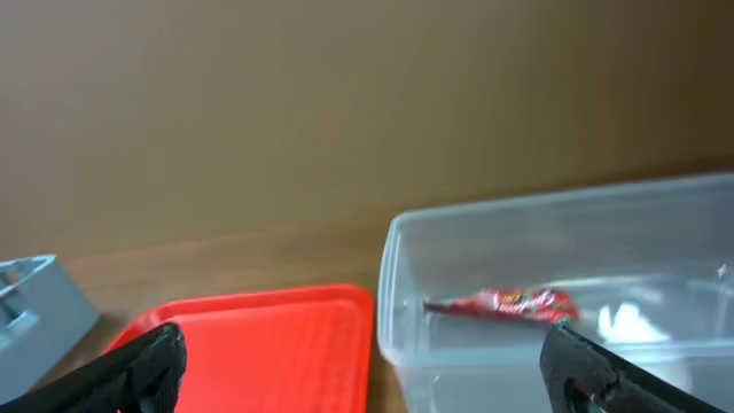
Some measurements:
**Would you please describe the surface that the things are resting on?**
They appear to be resting on a plain brown surface.

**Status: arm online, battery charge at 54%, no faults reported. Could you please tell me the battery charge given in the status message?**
54%

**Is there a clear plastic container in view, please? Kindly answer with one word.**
Yes

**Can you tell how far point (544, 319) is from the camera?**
Approximately 33.0cm

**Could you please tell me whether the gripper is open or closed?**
The gripper is open, with its two fingers spread wide apart.

